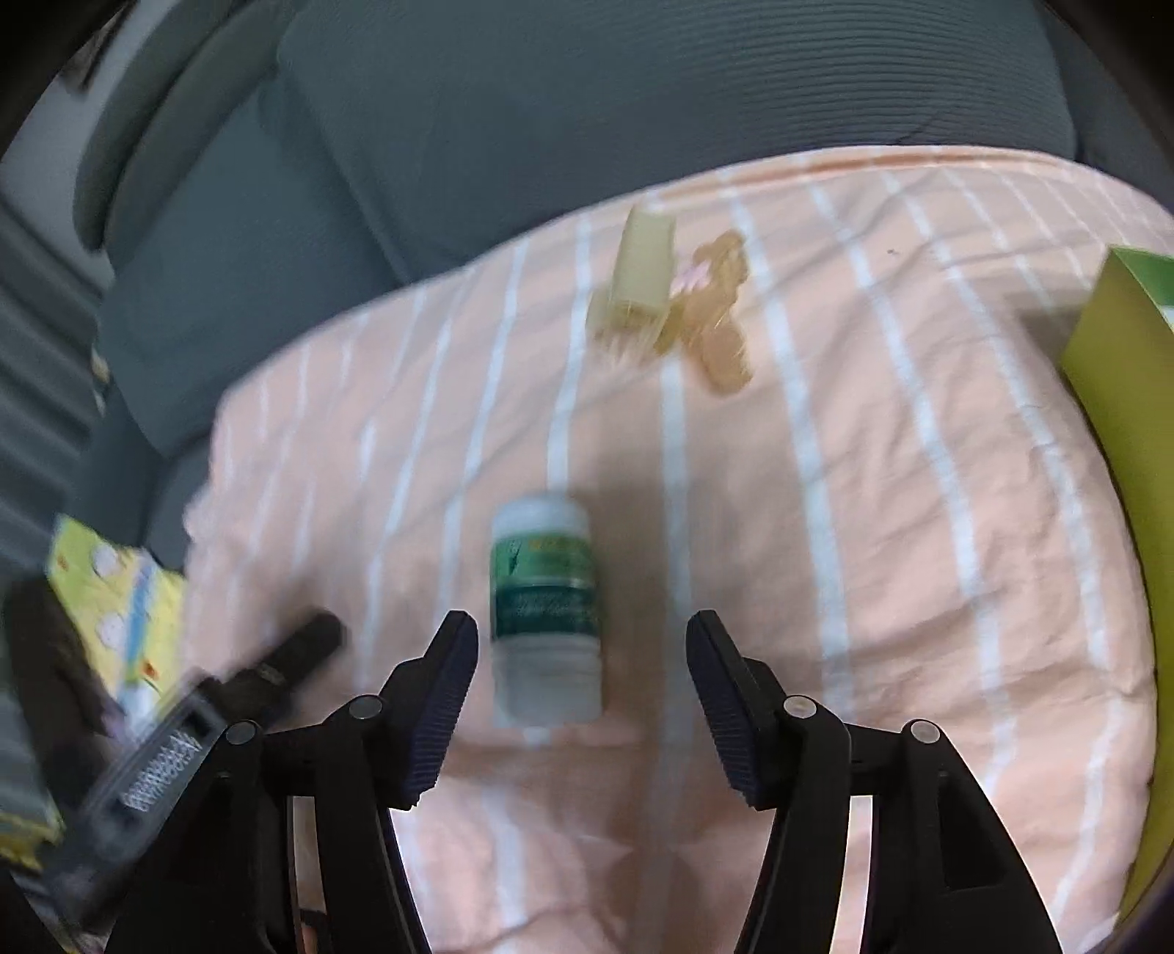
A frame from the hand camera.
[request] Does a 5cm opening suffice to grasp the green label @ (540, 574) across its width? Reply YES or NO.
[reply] YES
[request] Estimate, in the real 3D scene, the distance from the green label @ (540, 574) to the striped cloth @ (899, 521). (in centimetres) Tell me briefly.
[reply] ~13.5cm
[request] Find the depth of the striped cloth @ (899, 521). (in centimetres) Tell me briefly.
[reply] The camera is 13.8cm from the striped cloth @ (899, 521).
